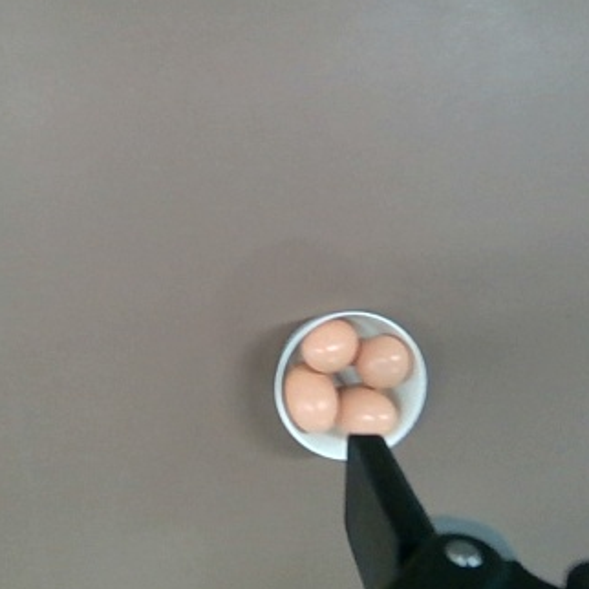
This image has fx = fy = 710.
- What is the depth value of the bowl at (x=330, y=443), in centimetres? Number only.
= 55.0
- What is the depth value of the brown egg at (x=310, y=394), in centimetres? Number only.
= 54.6
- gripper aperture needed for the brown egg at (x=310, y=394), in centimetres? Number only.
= 3.9
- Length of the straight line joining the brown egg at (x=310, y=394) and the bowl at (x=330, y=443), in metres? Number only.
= 0.044
